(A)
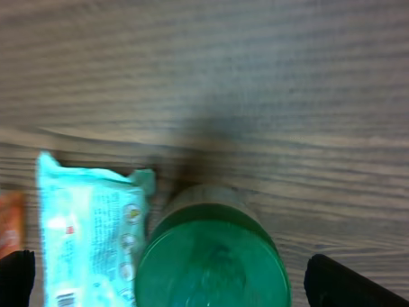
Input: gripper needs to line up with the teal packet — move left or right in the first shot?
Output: left
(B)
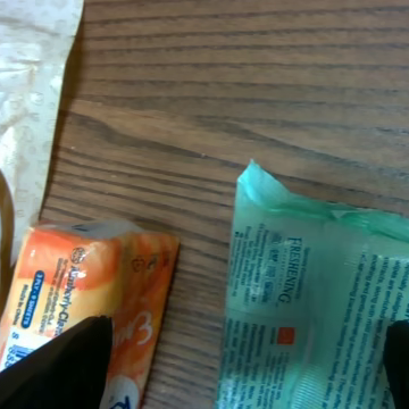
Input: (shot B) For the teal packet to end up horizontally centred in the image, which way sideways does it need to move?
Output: left
